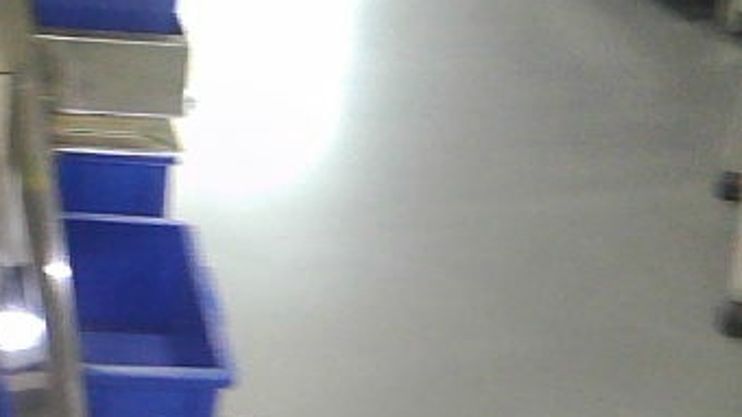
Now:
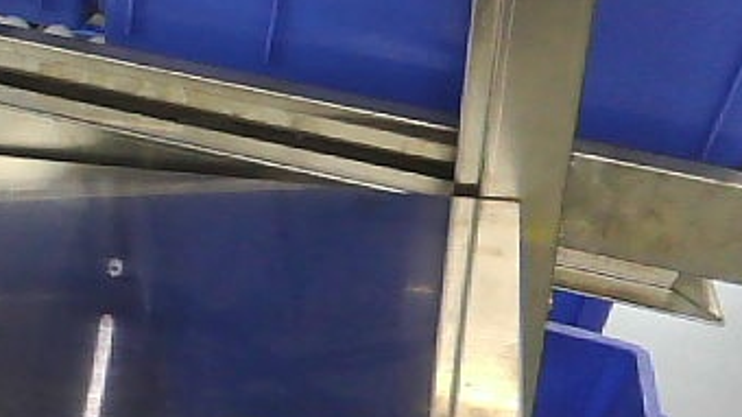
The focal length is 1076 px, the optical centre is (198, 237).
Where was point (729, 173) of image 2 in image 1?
[151, 36]
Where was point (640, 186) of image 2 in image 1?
[94, 55]
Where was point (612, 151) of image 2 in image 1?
[68, 32]
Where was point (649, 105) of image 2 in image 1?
out of view
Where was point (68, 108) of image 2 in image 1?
out of view
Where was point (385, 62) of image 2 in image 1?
out of view
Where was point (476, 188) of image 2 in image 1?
out of view
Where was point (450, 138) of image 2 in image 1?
out of view
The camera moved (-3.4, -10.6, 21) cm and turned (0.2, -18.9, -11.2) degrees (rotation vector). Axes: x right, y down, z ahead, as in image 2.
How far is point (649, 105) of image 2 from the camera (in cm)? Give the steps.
Match in image 1: out of view, so can't triangulate
Depth by eye ≈ 69.1 cm
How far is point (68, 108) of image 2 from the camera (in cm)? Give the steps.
Match in image 1: out of view, so can't triangulate
Depth by eye ≈ 71.6 cm
